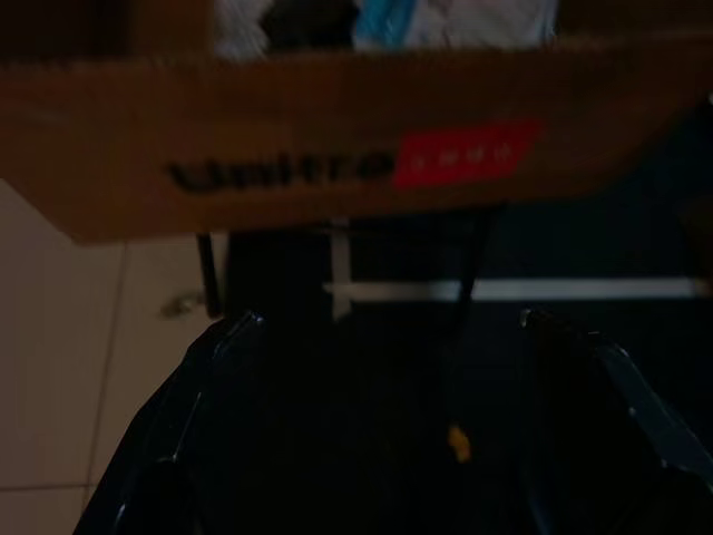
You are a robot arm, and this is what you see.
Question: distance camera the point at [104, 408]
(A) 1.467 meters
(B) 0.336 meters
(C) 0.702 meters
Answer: C

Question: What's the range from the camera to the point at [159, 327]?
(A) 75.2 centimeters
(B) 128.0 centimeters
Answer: A

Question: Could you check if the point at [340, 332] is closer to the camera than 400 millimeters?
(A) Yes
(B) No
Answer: B

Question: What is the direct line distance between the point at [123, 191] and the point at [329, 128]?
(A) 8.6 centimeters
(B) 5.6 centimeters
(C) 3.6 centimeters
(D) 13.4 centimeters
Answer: D

